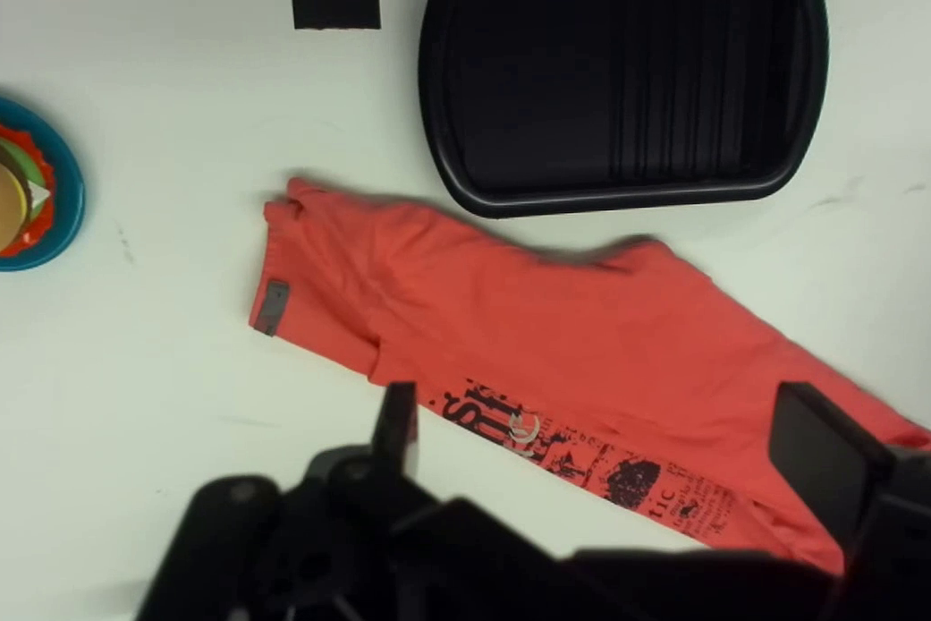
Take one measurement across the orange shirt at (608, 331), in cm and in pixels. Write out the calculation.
True size ≈ 17.0 cm
Edges: (542, 466), (653, 241)
Apparent size = √((653 − 542)² + (466 − 241)²) = 251 px
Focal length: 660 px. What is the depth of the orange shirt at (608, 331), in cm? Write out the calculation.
Distance = focal length × true size ÷ apparent size = 660 × 17.0 ÷ 251 = 44.7 cm
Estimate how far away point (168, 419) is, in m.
0.435
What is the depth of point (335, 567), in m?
0.116
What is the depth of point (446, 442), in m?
0.471
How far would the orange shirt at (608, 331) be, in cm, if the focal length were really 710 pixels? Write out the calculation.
Distance = focal length × true size ÷ apparent size = 710 × 17.0 ÷ 251 = 48.1 cm
